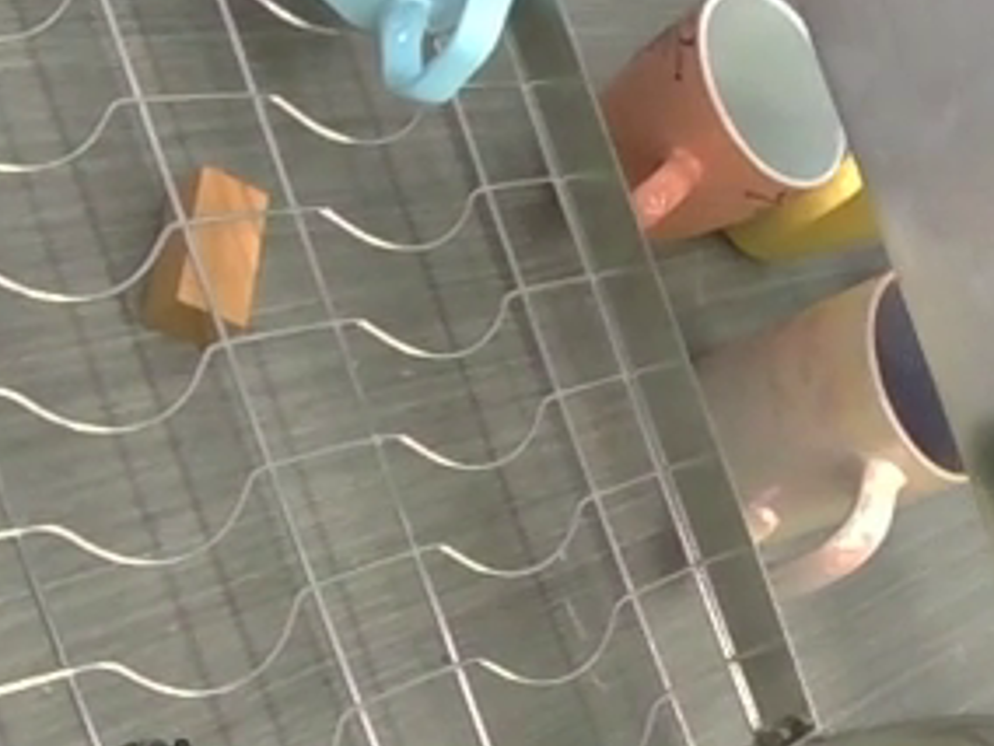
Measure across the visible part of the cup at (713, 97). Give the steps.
True span ≈ 7.5 cm
Opposite edges: (685, 18), (754, 213)
Span in pixels = sqrt((754 - 685)^2 + (213 - 18)^2) = 207 px
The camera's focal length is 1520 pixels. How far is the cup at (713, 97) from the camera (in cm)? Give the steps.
Depth = focal length * true span / span in pixels = 1520 * 7.5 / 207 = 55.1 cm
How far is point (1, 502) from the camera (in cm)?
43.7
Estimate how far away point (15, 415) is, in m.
0.445
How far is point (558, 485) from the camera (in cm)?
59.2
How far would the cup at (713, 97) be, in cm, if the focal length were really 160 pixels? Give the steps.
Depth = focal length * true span / span in pixels = 160 * 7.5 / 207 = 5.8 cm
